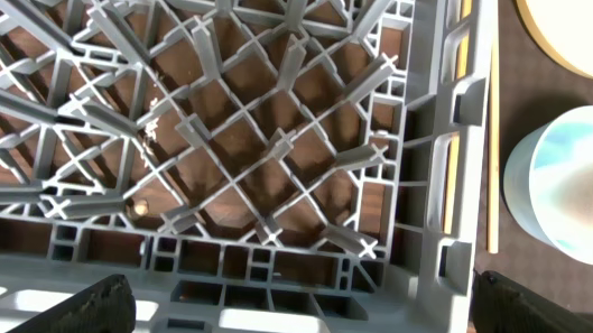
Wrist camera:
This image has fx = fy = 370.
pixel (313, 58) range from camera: 0.277 m
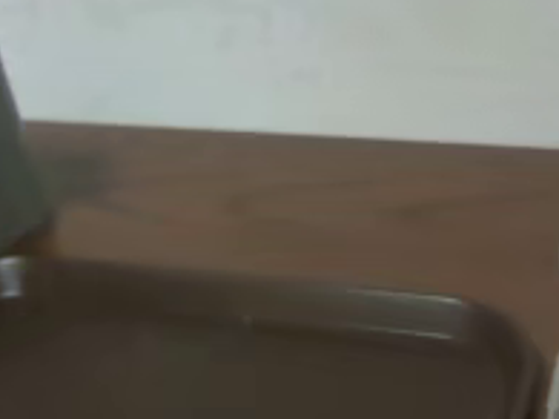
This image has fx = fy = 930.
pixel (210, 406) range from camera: 0.396 m
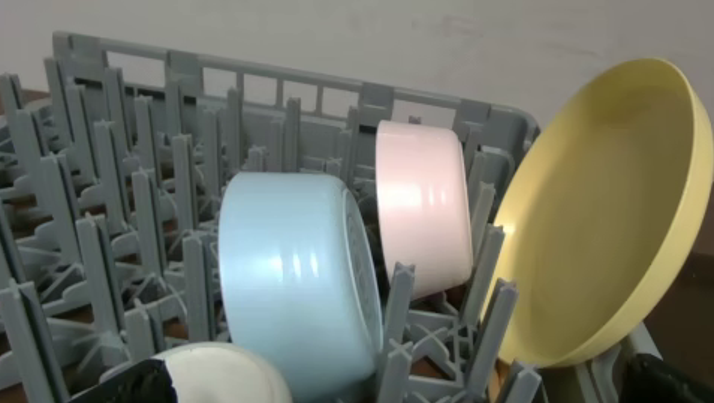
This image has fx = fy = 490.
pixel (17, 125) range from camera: 0.417 m
